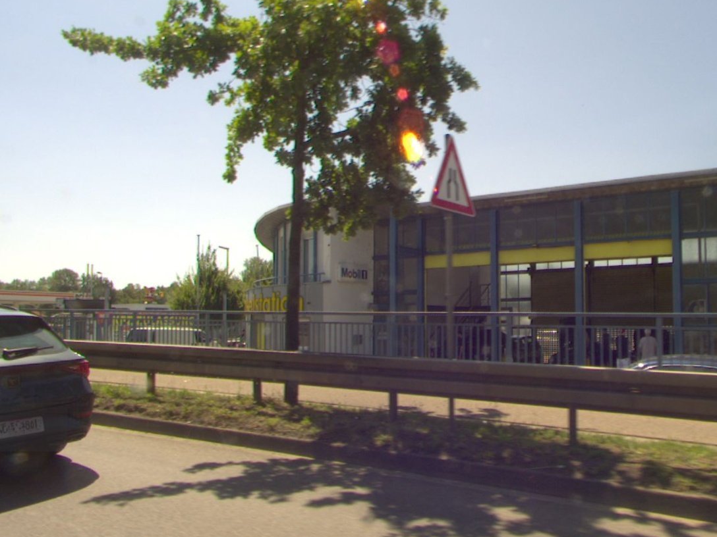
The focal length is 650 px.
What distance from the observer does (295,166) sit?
833 centimetres

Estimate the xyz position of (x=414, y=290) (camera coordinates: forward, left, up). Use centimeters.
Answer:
(2432, -214, -80)

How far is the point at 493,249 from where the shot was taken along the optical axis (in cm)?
2224

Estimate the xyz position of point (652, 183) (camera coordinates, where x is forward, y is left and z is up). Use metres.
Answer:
(18.70, -8.95, 2.51)

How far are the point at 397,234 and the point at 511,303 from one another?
484 inches

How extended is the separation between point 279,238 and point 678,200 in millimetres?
16375

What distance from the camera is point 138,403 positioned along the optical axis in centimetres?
836

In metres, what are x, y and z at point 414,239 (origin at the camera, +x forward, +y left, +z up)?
(26.18, -2.31, 1.13)

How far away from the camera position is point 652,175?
1843 centimetres

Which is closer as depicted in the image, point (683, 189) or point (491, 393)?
point (491, 393)

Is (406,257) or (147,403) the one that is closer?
(147,403)

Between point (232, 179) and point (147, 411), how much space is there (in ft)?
11.0

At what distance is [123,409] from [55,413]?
2895 mm

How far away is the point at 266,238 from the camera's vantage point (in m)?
31.1

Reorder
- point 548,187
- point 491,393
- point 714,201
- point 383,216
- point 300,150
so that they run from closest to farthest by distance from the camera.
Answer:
point 491,393, point 300,150, point 383,216, point 714,201, point 548,187

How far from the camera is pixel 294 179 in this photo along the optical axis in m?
8.27

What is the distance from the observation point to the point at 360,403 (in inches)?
352

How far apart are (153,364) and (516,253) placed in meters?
15.5

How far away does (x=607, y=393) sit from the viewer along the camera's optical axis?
5.04 metres

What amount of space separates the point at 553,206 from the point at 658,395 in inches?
675

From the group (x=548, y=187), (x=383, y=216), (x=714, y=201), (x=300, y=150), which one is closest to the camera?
(x=300, y=150)

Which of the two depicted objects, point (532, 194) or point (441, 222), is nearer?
point (532, 194)

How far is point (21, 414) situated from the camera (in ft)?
17.6
